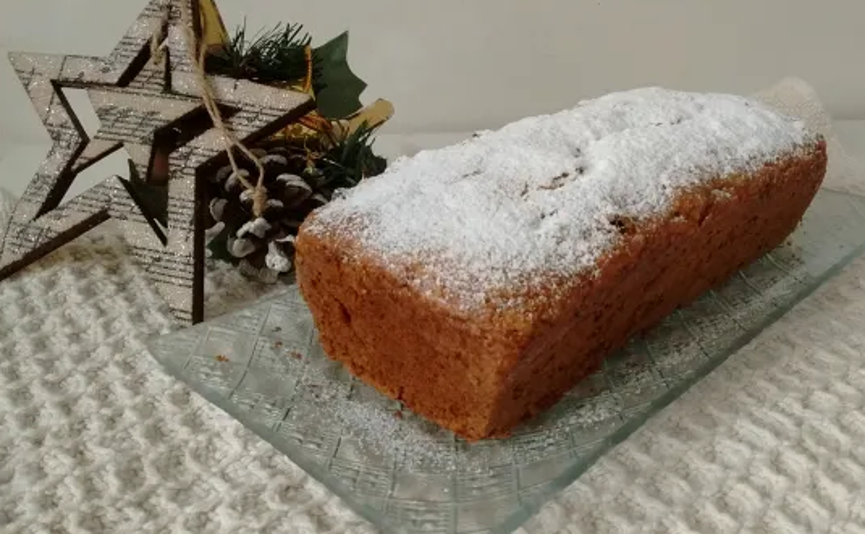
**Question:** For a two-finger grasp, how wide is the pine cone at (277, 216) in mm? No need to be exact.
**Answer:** About 47 mm.

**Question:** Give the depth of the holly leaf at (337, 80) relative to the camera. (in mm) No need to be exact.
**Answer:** About 805 mm.

